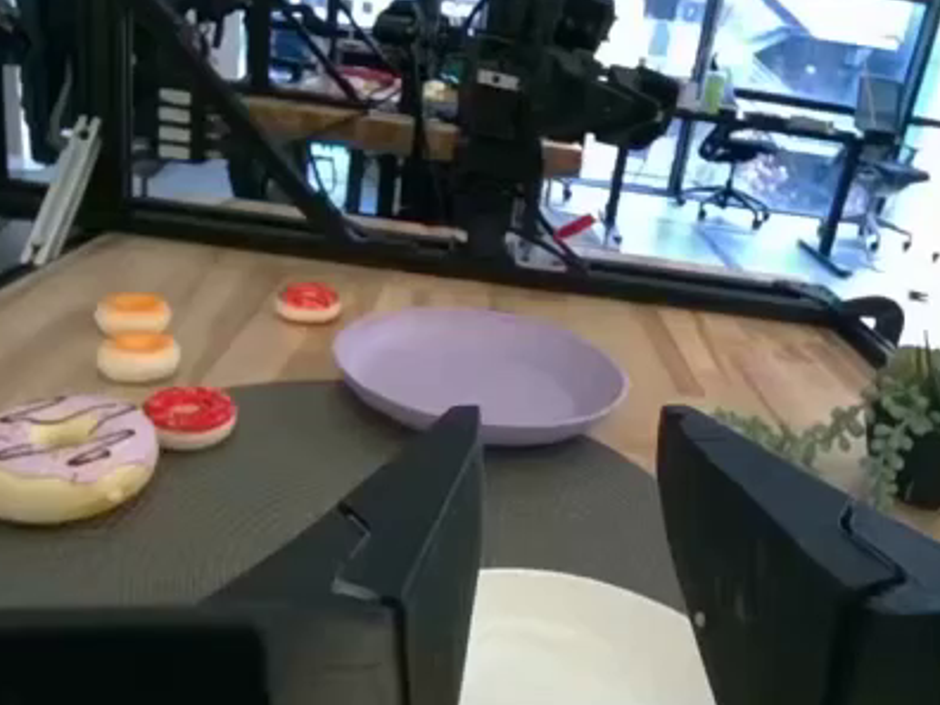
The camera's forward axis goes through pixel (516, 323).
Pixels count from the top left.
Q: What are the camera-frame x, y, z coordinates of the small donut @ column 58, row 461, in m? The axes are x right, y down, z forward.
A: (-0.196, 0.061, 0.330)
